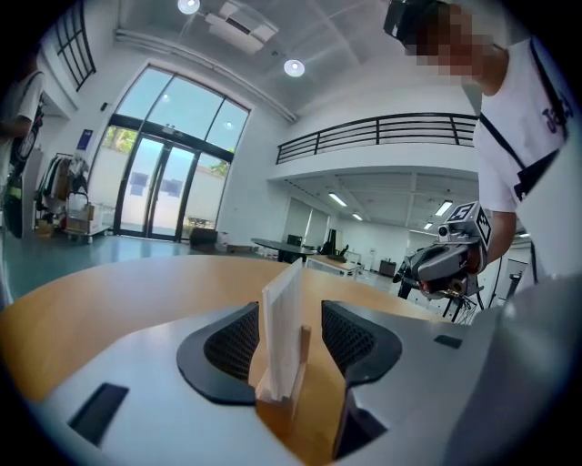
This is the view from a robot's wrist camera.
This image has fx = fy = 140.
Input: How far away does the surface at (242, 287) sit from the point where this was shot?
Options: 0.88 m | 0.20 m | 0.33 m | 0.54 m
Output: 0.33 m
Input: depth of the railed mezzanine at (378, 131)
Options: 3.71 m | 1.89 m
Output: 1.89 m
Input: Check: the surface at (311, 247) nearer than 9 m to camera?
Options: No | Yes
Output: Yes
Input: What's the distance to the surface at (359, 209) from the camera position?
Options: 9.06 m | 2.58 m | 16.97 m | 4.84 m
Output: 4.84 m
Input: What's the z-distance of the surface at (205, 202) from the camera?
Options: 3.06 m | 1.95 m
Output: 3.06 m
Input: what is distance of the surface at (408, 201) to the camera
Options: 1.43 m | 2.90 m | 5.88 m
Output: 2.90 m
Input: Give me the direct distance from the surface at (231, 252) to the railed mezzanine at (378, 131).
Options: 0.77 m | 4.04 m | 2.32 m | 1.34 m
Output: 4.04 m
Input: Can you estimate how far the surface at (185, 223) is from the surface at (205, 202)?
Options: 0.22 m | 0.12 m | 0.39 m | 0.70 m
Output: 0.70 m
